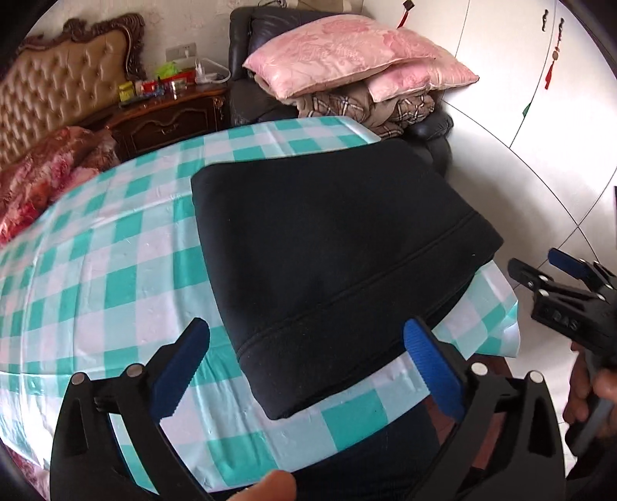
<question>the depth at pixel x=476, y=225?
a) 0.45 metres
b) 0.89 metres
c) 0.23 metres</question>
<answer>c</answer>
<question>which one closer to camera, pixel x=448, y=315 or pixel x=284, y=263?
a) pixel x=448, y=315
b) pixel x=284, y=263</question>
<answer>b</answer>
<question>Check whether the distance from the camera to pixel x=314, y=63 exceeds 1 metre.
a) Yes
b) No</question>
<answer>b</answer>
<question>Is it pixel x=483, y=268 or pixel x=437, y=298 that's closer to the camera?
a) pixel x=437, y=298
b) pixel x=483, y=268</question>
<answer>a</answer>
<question>how far apart pixel x=229, y=358 and pixel x=284, y=263
a) 0.11 metres
b) 0.08 metres</question>
<answer>a</answer>
<question>Based on this photo, what's the distance between pixel x=476, y=225 and pixel x=448, y=315?
a) 0.22 metres
b) 0.11 metres</question>
<answer>b</answer>
<question>Find the depth of pixel x=229, y=358.
a) 0.21 metres
b) 0.32 metres</question>
<answer>a</answer>
